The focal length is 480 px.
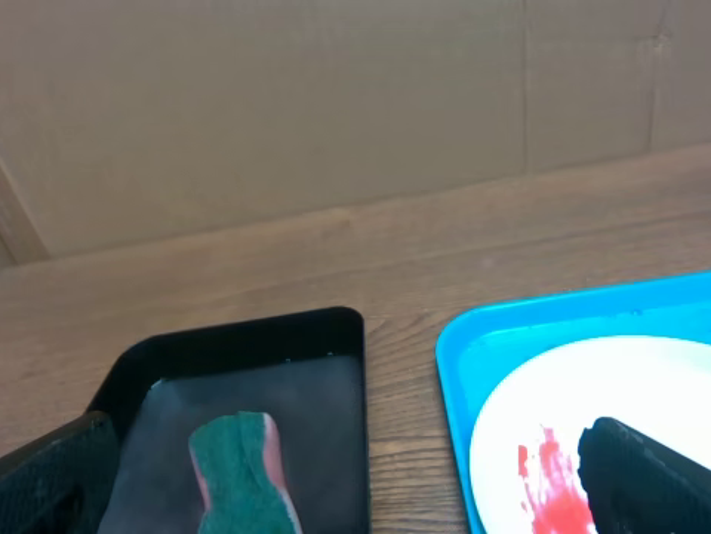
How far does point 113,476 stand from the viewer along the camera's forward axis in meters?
0.09

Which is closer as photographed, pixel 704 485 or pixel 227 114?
pixel 704 485

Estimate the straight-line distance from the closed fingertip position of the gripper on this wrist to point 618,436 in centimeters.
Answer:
4.9

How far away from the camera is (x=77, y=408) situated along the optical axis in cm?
38.1

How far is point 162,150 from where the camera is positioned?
0.60 m

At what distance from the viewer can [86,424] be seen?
0.277 ft

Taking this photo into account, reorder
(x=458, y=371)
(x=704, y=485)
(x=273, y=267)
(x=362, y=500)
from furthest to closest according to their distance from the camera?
1. (x=273, y=267)
2. (x=458, y=371)
3. (x=362, y=500)
4. (x=704, y=485)

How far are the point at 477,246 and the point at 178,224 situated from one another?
404mm

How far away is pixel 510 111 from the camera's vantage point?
565 mm

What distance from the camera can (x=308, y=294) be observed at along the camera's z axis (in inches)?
18.11

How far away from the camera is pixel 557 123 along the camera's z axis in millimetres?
570

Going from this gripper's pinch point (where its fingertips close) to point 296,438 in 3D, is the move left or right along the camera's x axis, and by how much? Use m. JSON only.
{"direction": "left", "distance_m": 0.036}

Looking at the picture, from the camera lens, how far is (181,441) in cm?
32.3

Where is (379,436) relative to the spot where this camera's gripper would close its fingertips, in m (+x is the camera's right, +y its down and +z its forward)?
(0.017, 0.072, 0.206)

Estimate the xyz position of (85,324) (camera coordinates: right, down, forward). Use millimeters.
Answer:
(-283, 60, 498)

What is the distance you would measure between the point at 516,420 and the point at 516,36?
43.2 cm

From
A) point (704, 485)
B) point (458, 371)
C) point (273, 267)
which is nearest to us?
point (704, 485)

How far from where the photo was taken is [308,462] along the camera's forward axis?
11.45 inches

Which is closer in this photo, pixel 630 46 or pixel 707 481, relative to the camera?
pixel 707 481

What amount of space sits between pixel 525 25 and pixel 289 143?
296mm

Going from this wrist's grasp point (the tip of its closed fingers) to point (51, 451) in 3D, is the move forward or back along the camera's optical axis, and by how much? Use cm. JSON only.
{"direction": "back", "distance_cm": 2.1}

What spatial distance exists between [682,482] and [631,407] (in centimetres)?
24.1

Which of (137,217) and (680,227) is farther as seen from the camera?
(137,217)

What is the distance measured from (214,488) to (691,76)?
2.071ft

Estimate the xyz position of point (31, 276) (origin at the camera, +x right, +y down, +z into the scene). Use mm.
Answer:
(-435, 13, 638)

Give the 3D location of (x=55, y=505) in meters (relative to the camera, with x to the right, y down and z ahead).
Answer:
(-0.048, 0.038, 0.076)
